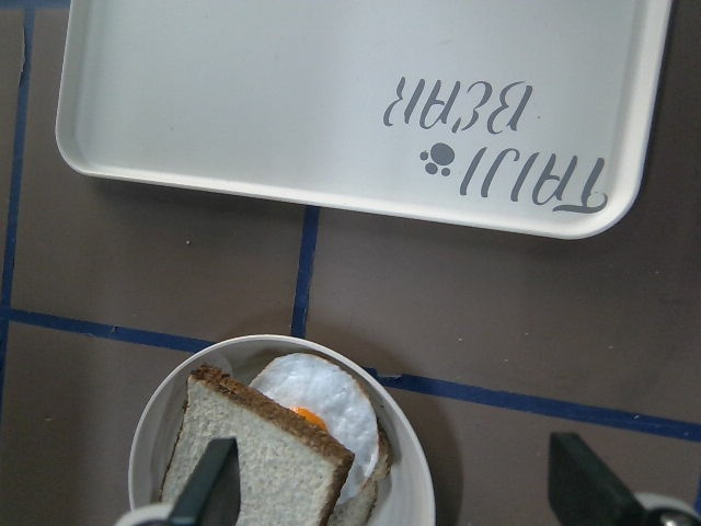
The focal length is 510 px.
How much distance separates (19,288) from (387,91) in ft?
1.003

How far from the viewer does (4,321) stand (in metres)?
0.383

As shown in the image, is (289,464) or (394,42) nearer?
(289,464)

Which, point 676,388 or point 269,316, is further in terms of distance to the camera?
point 269,316

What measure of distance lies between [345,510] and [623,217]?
23.3cm

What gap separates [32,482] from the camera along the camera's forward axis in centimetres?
37.8

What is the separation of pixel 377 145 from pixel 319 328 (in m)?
0.119

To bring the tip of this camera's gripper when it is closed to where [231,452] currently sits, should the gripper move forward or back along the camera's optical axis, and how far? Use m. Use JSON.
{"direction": "back", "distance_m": 0.021}

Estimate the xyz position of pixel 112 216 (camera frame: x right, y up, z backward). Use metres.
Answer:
(-0.169, 0.034, -0.359)

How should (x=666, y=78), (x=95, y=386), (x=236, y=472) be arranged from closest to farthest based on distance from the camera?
(x=236, y=472), (x=666, y=78), (x=95, y=386)

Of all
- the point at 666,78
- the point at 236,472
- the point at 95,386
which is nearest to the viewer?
the point at 236,472

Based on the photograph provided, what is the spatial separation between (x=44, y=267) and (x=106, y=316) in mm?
64

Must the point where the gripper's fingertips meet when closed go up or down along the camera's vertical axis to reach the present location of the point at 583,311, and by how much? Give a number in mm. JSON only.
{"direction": "up", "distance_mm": 31}

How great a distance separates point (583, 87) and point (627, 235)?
0.085 m

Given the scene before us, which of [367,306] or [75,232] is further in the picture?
[75,232]

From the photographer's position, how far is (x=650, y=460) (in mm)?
279

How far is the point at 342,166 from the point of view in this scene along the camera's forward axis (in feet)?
1.033

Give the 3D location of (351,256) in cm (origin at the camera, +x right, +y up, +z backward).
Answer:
(-0.1, 0.5, -31.7)

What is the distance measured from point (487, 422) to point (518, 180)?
5.59 inches

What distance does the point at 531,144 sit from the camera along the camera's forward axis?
288 millimetres

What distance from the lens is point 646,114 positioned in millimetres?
267

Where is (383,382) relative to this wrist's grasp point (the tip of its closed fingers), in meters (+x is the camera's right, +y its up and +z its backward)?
(0.008, -0.015, -0.154)

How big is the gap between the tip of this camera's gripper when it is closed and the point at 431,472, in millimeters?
167

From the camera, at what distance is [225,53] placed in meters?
0.333

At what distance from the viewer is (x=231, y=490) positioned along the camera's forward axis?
0.453 feet

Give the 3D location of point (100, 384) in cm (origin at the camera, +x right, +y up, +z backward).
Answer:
(-18.0, -8.5, -36.3)

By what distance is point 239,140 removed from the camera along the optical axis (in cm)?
33.2
